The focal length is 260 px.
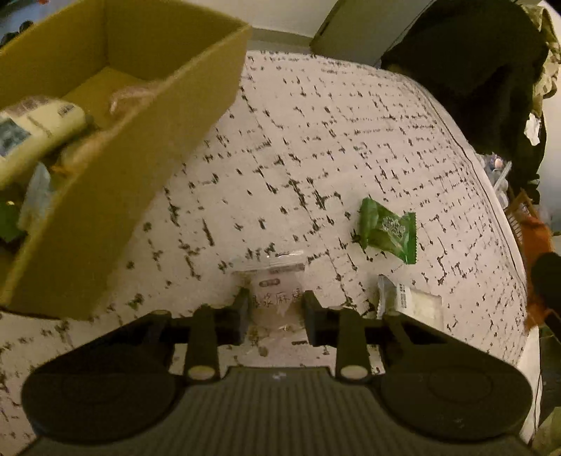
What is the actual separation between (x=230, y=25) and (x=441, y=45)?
51.7cm

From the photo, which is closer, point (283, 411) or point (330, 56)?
point (283, 411)

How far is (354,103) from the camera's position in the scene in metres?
0.30

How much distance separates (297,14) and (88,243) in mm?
1472

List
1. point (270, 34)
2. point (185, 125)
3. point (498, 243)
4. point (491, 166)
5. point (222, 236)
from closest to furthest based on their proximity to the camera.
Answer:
point (185, 125) → point (222, 236) → point (498, 243) → point (491, 166) → point (270, 34)

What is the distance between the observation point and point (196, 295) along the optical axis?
0.508 ft

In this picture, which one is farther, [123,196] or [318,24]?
[318,24]

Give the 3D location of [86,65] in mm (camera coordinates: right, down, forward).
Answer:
(-177, -155, 152)

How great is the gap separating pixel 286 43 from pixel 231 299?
1.48 metres

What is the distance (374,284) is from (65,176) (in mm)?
226

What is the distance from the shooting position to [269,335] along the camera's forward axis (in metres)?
0.16

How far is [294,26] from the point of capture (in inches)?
42.35

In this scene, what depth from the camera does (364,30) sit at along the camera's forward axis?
93.7 centimetres

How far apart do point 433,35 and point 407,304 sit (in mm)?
575

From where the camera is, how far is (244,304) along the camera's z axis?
119 mm

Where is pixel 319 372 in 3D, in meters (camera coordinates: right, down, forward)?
(0.011, 0.036, 0.060)

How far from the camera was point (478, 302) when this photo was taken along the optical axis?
0.25 m

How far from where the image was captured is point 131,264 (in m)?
0.15

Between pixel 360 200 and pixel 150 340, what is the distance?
0.696ft

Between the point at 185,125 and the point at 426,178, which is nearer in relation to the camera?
the point at 185,125

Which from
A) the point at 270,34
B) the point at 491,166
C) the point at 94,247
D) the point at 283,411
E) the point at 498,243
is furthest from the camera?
the point at 270,34

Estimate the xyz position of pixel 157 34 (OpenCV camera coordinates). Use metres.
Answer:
(-0.095, -0.156, 0.142)

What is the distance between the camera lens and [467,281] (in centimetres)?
25.9
